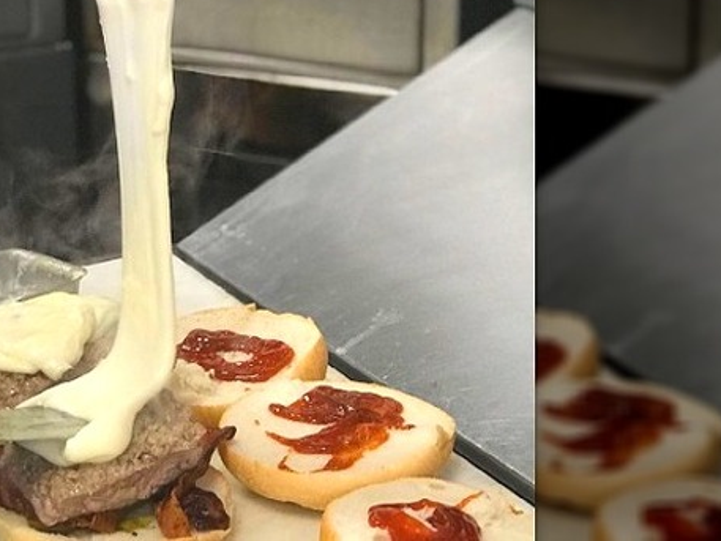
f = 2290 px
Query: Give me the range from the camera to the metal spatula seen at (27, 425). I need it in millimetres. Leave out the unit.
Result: 1098
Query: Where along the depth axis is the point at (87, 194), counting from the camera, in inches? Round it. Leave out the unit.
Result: 44
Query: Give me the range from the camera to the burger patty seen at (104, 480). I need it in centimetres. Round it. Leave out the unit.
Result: 109
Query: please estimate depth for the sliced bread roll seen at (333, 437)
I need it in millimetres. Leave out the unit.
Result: 1155
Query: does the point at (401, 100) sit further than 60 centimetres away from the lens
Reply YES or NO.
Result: YES.
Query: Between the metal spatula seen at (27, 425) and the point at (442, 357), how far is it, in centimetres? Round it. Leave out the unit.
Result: 22
